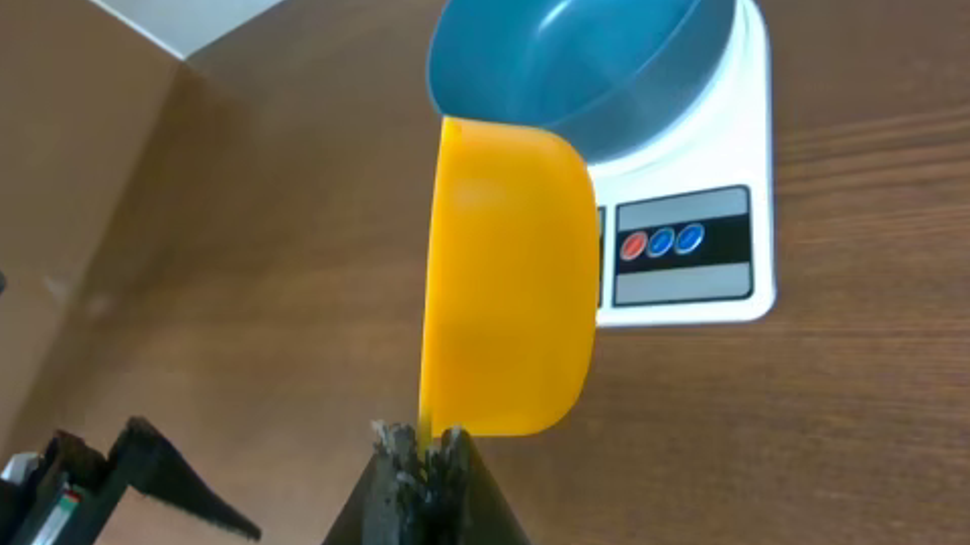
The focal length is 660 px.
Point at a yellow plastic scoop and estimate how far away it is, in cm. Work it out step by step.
Location: (511, 300)
Edges: (501, 434), (523, 129)
Span in pixels = sqrt((523 - 501)^2 + (434 - 129)^2) = 306 px
Real span: about 5.1 cm
Depth = focal length * real span / span in pixels = 660 * 5.1 / 306 = 11.0 cm
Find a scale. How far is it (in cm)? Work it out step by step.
Location: (681, 191)
Edges: (612, 159), (770, 155)
Span in pixels = sqrt((770 - 612)^2 + (159 - 155)^2) = 158 px
Real span: about 7.3 cm
Depth = focal length * real span / span in pixels = 660 * 7.3 / 158 = 30.5 cm
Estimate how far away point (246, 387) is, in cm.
52.9
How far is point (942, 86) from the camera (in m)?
0.291
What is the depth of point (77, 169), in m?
0.917
